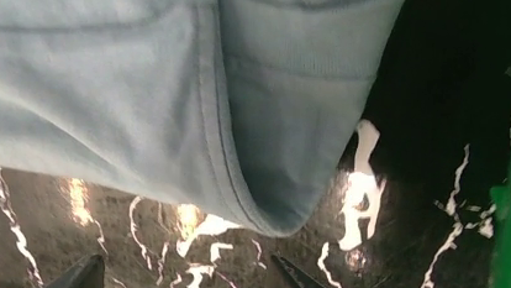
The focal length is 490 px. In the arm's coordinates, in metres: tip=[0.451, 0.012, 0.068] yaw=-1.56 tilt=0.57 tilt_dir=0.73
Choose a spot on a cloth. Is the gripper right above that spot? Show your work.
Cloth: at (179, 52)
Where the gripper would land: (222, 215)
Offset right in the image ≈ -0.017 m
Offset up in the image ≈ 0.056 m
Image right, in the arm's axes = (cos(yaw), sin(yaw)) = (cos(-1.56), sin(-1.56)) = (0.011, -1.000)
Image up, in the arm's axes = (-sin(yaw), cos(yaw)) = (1.000, 0.011)
Move = offset right × image right + offset up × image up = -0.017 × (0.011, -1.000) + 0.056 × (1.000, 0.011) = (0.056, 0.018) m
Goal = tip + move = (0.451, 0.012) + (0.056, 0.018) = (0.507, 0.030) m
Length of the move = √(0.056² + 0.018²) = 0.059 m
Lined up (within 0.02 m)? 0.059 ≥ 0.02, so no
